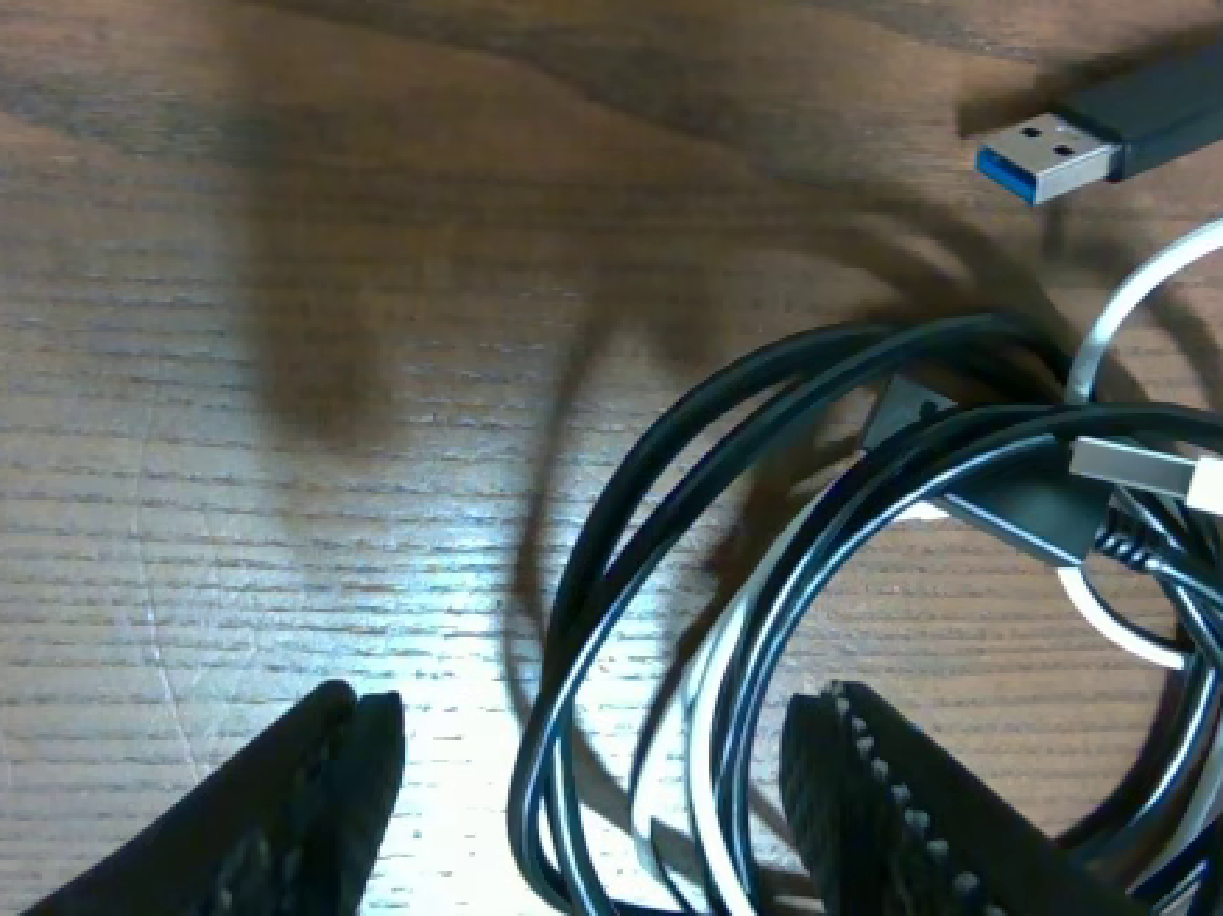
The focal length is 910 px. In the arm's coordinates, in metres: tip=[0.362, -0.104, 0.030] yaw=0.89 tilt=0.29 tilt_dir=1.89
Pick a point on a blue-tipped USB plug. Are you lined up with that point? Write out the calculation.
Blue-tipped USB plug: pixel (1056, 157)
Going straight down, the gripper lands at: (561, 641)
Gap right in the image ≈ 0.063 m
Gap up in the image ≈ 0.062 m
Image right, in the arm's axes = (cos(yaw), sin(yaw)) = (cos(0.89), sin(0.89)) = (0.629, 0.777)
Image up, in the arm's axes = (-sin(yaw), cos(yaw)) = (-0.777, 0.629)
Move = gap right · image right + gap up · image up = 0.063 · (0.629, 0.777) + 0.062 · (-0.777, 0.629) = (-0.009, 0.088) m
Goal = tip + move = (0.362, -0.104) + (-0.009, 0.088) = (0.353, -0.016) m
Distance to move = √((-0.009)² + 0.088²) = 0.088 m
Lined up (within 0.02 m)? 0.088 ≥ 0.02, so no
